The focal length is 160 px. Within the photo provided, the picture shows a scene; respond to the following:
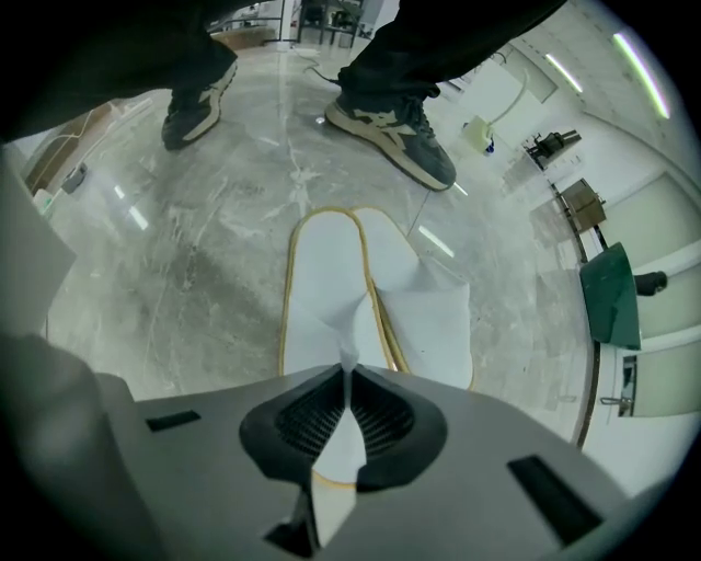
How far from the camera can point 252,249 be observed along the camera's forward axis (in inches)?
6.64

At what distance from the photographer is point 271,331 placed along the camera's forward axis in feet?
0.51

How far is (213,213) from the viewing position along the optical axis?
0.17 meters

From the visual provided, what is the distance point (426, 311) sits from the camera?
16.4cm

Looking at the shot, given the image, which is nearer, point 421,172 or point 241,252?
point 241,252

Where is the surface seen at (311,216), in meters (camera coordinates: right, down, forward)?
(-0.047, -0.083, 0.192)

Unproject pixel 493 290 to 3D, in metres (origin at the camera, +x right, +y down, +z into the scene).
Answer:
(0.253, 0.012, 0.239)

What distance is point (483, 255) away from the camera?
25.5 cm

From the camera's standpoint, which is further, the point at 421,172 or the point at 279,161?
the point at 421,172

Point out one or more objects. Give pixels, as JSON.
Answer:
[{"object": "white fabric", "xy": [348, 340]}]

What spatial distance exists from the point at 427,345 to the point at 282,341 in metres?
0.15

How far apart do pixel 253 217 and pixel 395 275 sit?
186mm

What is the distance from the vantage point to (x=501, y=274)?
0.26 metres

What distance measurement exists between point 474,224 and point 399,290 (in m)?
0.25

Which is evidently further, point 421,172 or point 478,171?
point 478,171

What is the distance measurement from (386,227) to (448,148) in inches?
16.79

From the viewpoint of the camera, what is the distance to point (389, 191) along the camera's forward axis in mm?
237

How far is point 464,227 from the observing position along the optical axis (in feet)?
0.86
